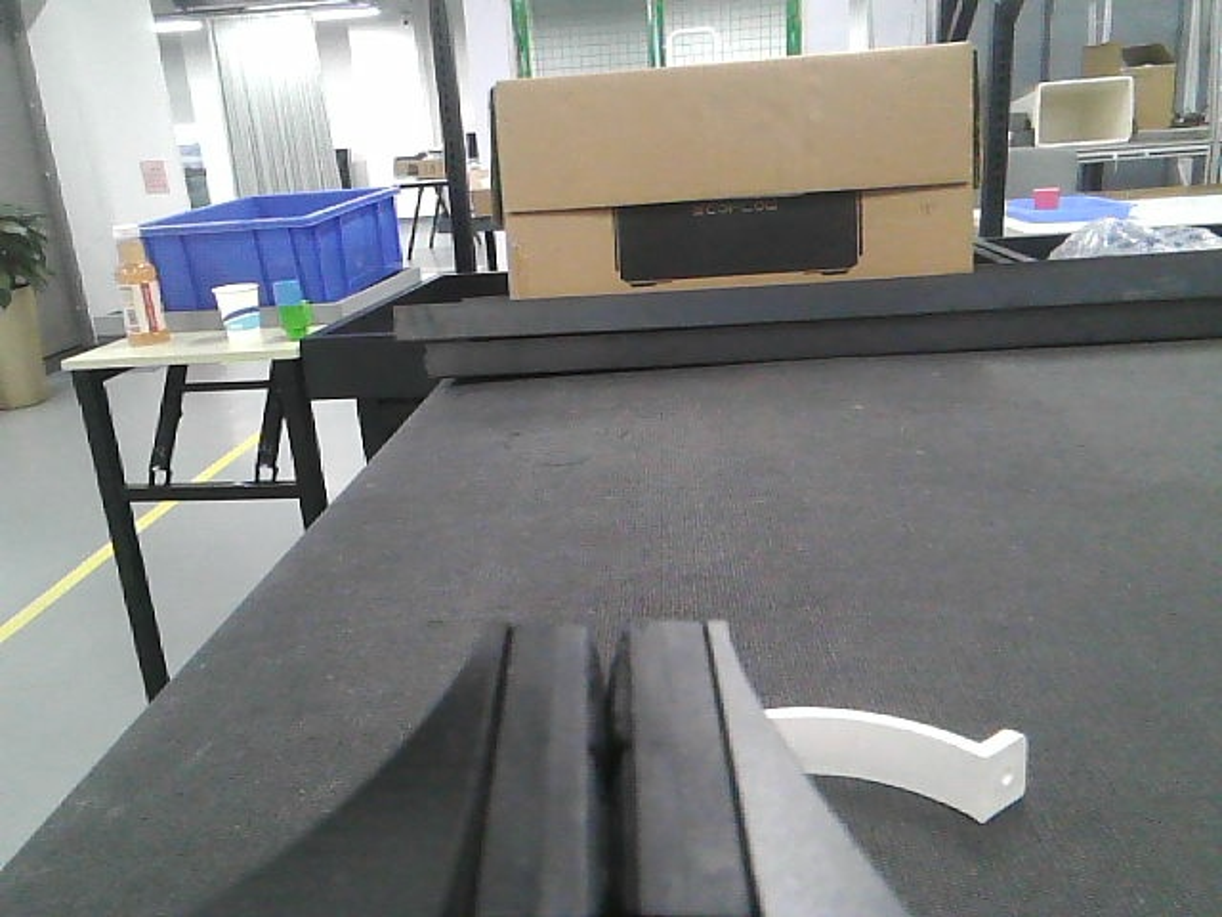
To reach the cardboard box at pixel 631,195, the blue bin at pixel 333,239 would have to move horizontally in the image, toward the right.
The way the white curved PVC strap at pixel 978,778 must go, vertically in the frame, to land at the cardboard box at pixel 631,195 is up.
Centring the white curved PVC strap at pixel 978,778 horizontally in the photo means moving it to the left.
